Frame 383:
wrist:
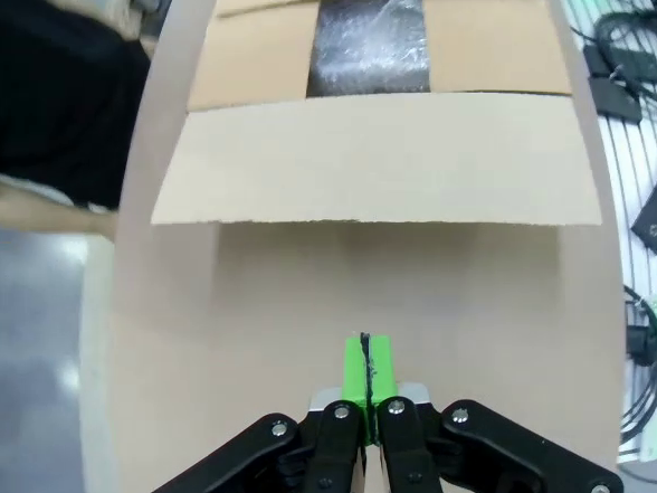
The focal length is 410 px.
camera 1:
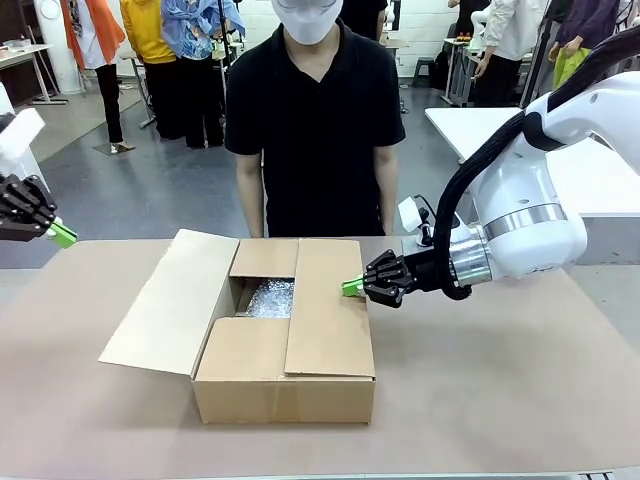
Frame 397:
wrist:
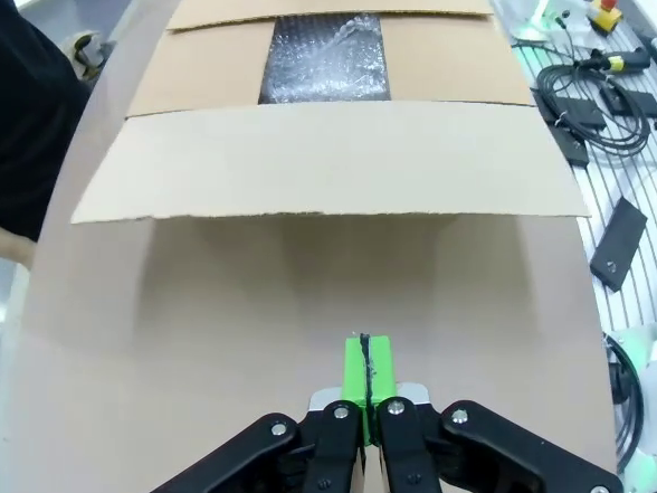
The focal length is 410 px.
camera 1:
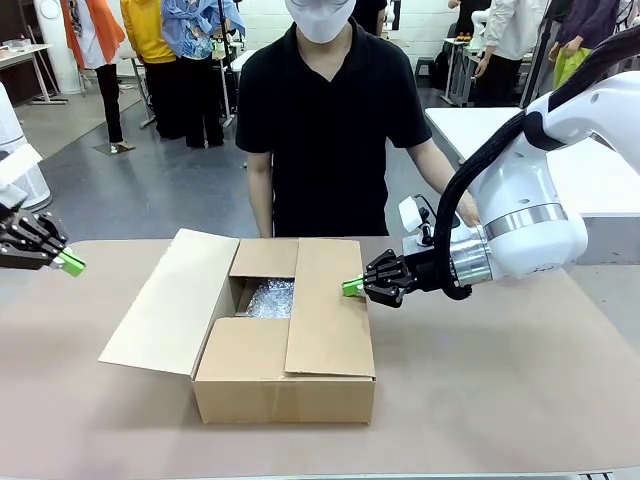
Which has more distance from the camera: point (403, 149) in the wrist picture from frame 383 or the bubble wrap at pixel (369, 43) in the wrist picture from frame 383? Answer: The bubble wrap at pixel (369, 43) in the wrist picture from frame 383.
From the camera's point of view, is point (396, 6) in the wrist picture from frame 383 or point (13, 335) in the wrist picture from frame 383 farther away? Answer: The farther one is point (13, 335) in the wrist picture from frame 383.
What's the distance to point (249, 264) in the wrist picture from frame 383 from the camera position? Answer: 0.431 meters.
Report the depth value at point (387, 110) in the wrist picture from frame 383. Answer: 0.306 meters, roughly.
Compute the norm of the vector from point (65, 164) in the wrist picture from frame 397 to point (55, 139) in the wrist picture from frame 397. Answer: About 0.132 meters, straight-line.
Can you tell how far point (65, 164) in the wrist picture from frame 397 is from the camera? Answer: The depth is 0.438 meters.
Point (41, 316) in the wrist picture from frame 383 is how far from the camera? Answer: Its depth is about 1.647 meters.
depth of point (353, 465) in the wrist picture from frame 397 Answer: About 0.085 meters.
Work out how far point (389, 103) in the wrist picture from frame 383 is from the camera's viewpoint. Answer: Roughly 0.308 meters.
